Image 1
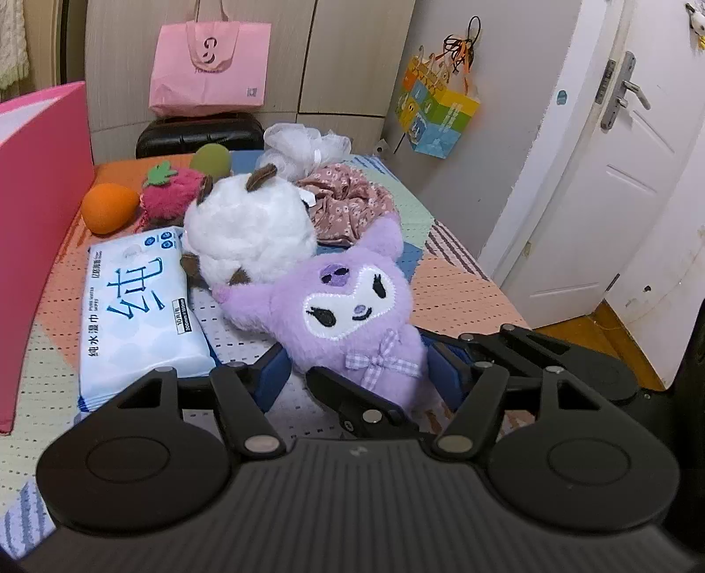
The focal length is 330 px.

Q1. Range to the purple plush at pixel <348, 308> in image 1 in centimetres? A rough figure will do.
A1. Approx. 13 centimeters

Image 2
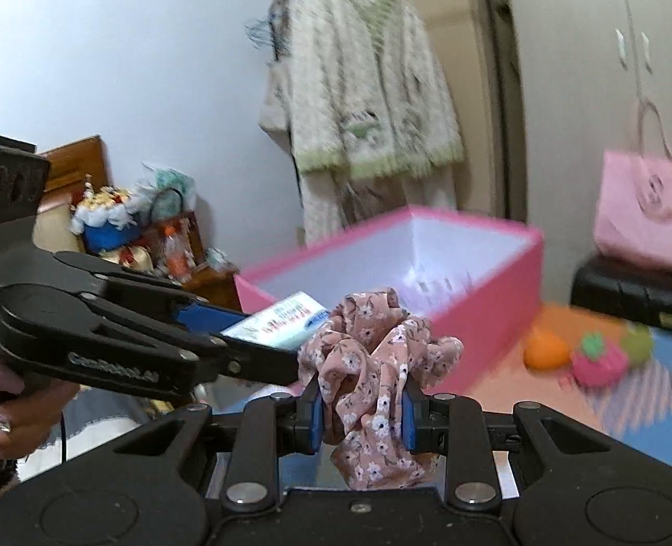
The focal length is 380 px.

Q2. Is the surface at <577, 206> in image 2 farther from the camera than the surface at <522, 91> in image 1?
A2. Yes

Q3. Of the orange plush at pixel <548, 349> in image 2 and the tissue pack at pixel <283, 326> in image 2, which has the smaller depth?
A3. The tissue pack

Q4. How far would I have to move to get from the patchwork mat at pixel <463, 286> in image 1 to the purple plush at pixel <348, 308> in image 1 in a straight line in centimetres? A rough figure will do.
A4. Approx. 14 centimeters

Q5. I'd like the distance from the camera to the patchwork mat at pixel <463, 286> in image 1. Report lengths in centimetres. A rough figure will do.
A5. Approx. 25 centimeters

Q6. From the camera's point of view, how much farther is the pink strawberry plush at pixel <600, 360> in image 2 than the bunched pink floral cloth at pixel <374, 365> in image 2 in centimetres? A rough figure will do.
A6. Approx. 16 centimeters

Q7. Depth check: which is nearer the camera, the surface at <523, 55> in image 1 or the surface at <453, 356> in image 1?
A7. The surface at <453, 356> in image 1

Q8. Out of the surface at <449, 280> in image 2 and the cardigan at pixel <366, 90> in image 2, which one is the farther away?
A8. The cardigan at pixel <366, 90> in image 2

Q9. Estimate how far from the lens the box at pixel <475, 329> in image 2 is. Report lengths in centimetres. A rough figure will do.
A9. Approx. 31 centimeters

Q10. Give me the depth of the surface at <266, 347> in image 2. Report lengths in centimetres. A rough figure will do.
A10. Approx. 16 centimeters

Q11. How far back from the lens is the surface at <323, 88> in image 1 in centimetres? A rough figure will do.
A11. Approx. 96 centimeters

